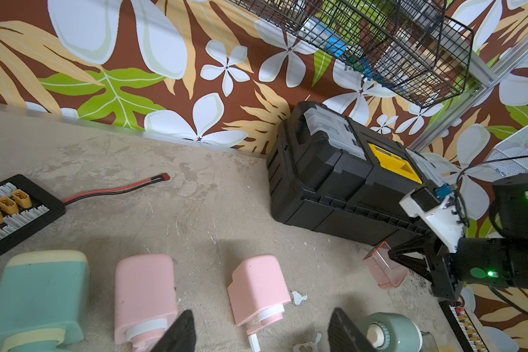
Q: Is the pink sharpener at pixel 258,289 within a radius of 80 millimetres around the gripper fingertips? Return a boolean.
A: false
